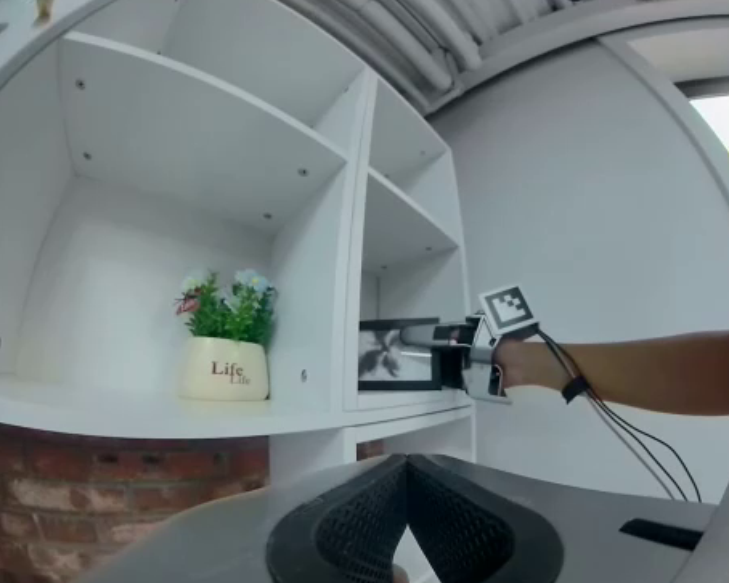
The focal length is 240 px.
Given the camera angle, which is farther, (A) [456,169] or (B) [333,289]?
(A) [456,169]

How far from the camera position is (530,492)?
0.168 ft

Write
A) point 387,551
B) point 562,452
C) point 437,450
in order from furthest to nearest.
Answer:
1. point 562,452
2. point 437,450
3. point 387,551

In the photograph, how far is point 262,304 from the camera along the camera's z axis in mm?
355

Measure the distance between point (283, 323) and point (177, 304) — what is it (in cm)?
18.1

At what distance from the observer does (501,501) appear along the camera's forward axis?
0.162ft

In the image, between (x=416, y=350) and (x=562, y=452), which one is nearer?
(x=416, y=350)

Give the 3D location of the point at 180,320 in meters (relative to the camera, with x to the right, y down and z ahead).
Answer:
(-0.287, 0.034, 0.340)

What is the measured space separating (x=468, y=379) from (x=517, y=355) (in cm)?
7.4

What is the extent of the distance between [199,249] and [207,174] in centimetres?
12.6

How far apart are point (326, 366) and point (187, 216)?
1.221 feet

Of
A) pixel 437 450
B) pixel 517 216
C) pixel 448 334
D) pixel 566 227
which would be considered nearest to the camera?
pixel 448 334

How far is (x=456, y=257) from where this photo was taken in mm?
486

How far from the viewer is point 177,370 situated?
12.45 inches

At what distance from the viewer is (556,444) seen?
462mm

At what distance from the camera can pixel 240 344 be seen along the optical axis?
0.304 meters

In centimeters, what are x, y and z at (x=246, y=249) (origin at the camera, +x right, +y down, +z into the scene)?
(-21.8, -8.1, 44.3)

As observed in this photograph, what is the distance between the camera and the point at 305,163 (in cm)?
32.2

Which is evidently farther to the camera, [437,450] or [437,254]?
[437,254]

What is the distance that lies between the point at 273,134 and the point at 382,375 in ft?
1.185

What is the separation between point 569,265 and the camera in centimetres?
59.1

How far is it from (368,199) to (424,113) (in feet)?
3.610

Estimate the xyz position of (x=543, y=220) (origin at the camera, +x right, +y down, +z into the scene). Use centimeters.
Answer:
(58.2, -26.1, 68.5)
